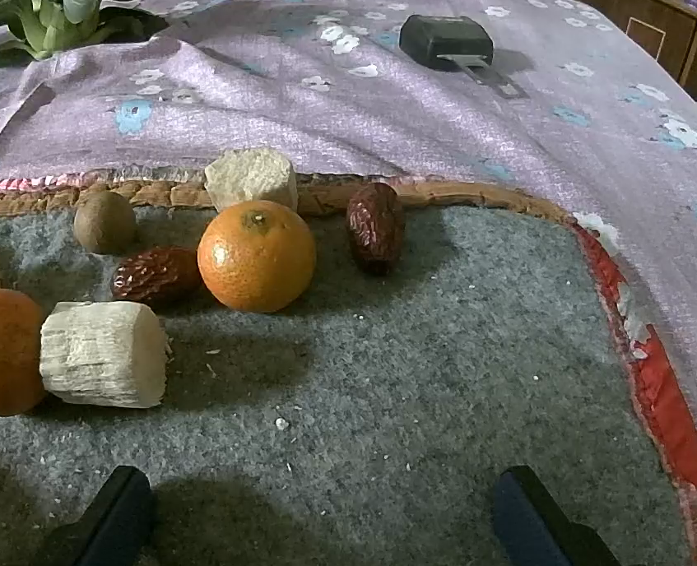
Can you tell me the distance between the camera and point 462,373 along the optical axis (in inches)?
5.31

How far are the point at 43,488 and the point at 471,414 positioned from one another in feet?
0.373

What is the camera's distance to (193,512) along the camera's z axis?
0.347 ft

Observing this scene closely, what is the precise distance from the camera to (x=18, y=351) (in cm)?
10.5

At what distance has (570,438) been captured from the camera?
0.398 feet

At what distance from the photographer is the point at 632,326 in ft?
0.468

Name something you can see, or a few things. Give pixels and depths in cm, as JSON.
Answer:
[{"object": "purple flowered cloth", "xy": [278, 104], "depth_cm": 24.1}, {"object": "red date", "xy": [156, 277], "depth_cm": 14.1}, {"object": "pale cut chunk", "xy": [105, 353], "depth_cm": 10.9}]

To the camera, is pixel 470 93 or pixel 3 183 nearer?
pixel 3 183

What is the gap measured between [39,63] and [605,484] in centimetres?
40.3

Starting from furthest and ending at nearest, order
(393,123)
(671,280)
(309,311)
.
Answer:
(393,123) > (671,280) > (309,311)

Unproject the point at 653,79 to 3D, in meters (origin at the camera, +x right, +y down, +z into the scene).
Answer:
(0.240, -0.166, 0.324)

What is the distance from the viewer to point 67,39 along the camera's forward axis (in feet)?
0.969

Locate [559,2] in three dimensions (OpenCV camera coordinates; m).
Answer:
(0.233, -0.313, 0.461)

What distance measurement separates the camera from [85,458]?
112 millimetres

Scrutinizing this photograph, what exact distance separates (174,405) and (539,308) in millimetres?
112

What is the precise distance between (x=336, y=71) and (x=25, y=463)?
0.258 m

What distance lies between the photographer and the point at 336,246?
0.167 metres

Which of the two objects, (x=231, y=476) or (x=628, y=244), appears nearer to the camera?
(x=231, y=476)
